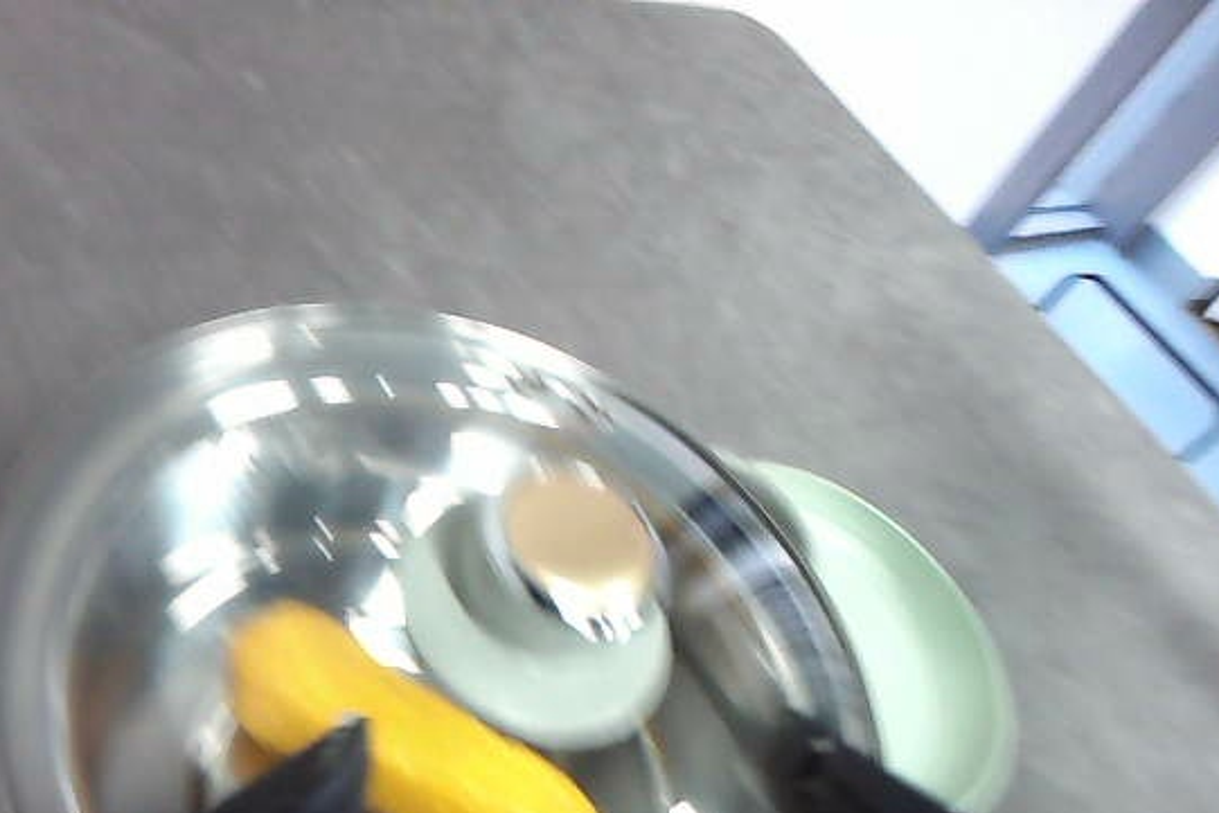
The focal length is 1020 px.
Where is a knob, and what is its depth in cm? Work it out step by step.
Pixel: (571, 552)
Opposite edges: (523, 477), (638, 610)
Apparent size = √((638 − 523)² + (610 − 477)²) = 176 px
True size ≈ 4.1 cm
Distance from the camera = focal length × true size ÷ apparent size = 1020 × 4.1 ÷ 176 = 23.8 cm
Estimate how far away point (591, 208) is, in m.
0.683
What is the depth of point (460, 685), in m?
0.232
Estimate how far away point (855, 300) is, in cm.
75.2
